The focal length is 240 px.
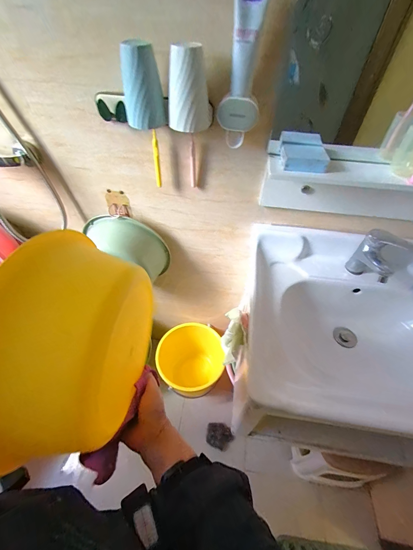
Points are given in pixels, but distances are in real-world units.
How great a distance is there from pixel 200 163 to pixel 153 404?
535mm

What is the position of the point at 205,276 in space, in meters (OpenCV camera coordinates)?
(-0.004, 0.005, 0.952)

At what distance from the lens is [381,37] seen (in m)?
1.41

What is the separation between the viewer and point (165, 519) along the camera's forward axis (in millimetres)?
273

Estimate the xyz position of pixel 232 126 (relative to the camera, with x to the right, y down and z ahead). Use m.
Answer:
(0.053, -0.299, 0.492)

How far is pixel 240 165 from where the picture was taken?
1.955 feet

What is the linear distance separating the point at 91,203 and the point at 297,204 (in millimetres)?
604

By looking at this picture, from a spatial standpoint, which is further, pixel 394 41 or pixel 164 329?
pixel 394 41

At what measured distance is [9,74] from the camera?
0.53 m

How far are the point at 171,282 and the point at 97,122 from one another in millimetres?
615

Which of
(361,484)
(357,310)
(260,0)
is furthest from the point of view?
(361,484)

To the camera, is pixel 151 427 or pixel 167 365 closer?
pixel 151 427

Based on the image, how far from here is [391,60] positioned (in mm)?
1460

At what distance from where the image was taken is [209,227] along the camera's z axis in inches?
29.68

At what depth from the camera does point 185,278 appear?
1.00 meters

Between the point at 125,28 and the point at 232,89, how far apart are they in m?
0.23

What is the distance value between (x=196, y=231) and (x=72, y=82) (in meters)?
0.47

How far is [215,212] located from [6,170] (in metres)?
0.60

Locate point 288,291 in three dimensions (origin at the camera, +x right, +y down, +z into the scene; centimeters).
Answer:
(21.5, 4.3, 64.1)

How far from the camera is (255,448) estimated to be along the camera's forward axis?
1.04 m

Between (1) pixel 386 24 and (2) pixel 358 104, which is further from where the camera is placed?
(2) pixel 358 104

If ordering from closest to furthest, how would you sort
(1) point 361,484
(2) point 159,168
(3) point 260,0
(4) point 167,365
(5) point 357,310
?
(3) point 260,0, (2) point 159,168, (5) point 357,310, (1) point 361,484, (4) point 167,365

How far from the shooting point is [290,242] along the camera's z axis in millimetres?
700
